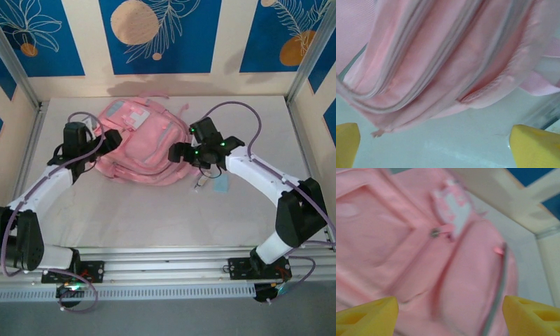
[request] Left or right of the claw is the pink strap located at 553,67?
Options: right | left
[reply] right
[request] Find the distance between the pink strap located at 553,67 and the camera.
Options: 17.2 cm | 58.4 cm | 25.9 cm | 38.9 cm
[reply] 17.2 cm
